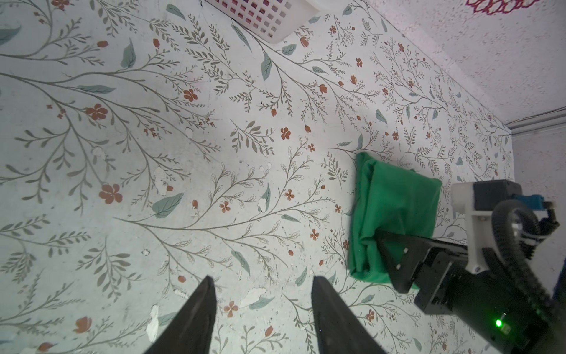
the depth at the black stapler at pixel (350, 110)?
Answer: I can't tell, because I don't see any black stapler.
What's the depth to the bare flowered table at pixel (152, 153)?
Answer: Maybe 8.1 inches.
